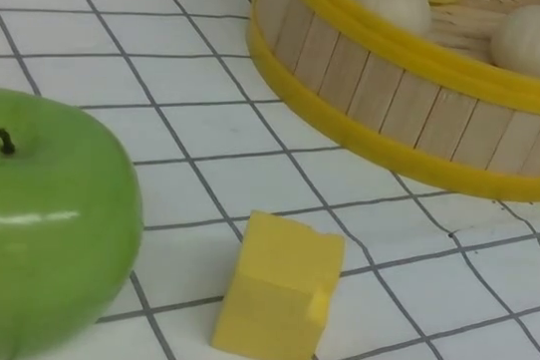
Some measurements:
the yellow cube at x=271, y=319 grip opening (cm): 3
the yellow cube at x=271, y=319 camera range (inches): 12
